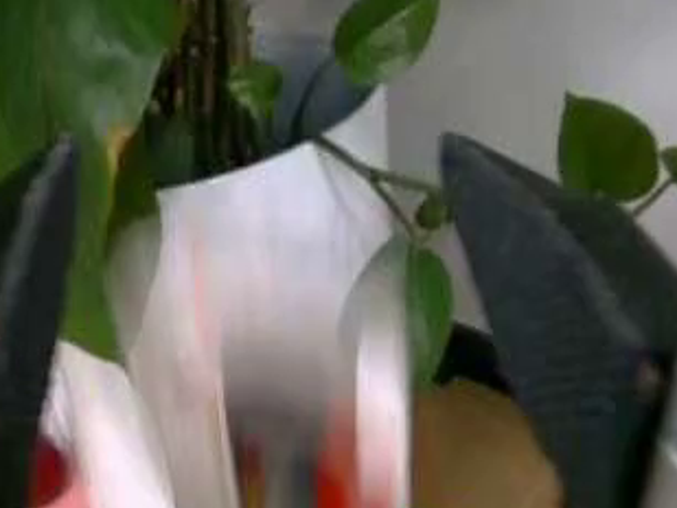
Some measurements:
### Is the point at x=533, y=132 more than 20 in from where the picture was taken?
yes

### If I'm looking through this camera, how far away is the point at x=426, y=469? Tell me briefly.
The point at x=426, y=469 appears at a camera distance of 36.8 in.

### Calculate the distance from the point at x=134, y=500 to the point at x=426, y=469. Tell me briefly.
The distance separating the point at x=134, y=500 and the point at x=426, y=469 is roughly 15.9 in.

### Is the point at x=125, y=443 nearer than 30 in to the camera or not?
yes

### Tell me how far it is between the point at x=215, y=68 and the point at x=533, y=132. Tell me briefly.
Measured point to point, the point at x=215, y=68 and the point at x=533, y=132 are 20.2 in apart.

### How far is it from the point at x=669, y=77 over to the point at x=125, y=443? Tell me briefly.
From the point at x=669, y=77 to the point at x=125, y=443 it is 24.3 in.

